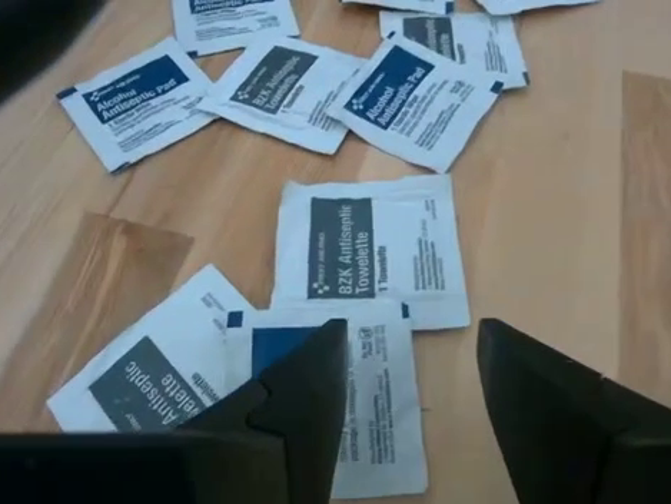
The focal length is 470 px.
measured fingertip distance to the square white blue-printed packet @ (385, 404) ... 21 millimeters
